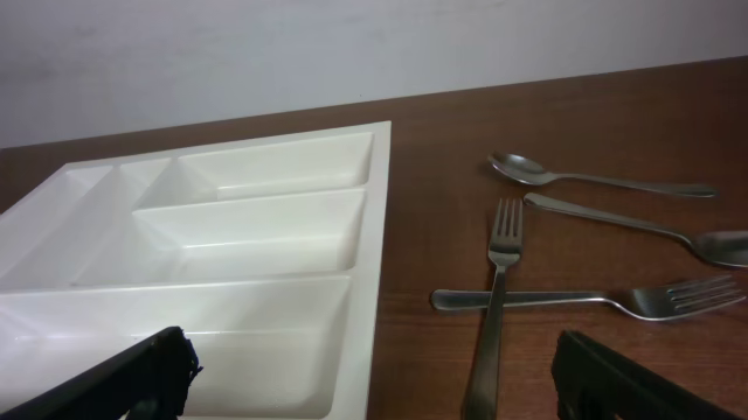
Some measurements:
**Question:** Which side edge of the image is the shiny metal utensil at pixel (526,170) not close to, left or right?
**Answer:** left

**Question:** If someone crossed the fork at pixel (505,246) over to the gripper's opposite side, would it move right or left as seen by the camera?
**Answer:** left

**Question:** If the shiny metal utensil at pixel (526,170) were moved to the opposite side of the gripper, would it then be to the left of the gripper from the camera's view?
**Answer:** yes

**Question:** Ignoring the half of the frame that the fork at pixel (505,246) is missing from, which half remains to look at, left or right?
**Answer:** right

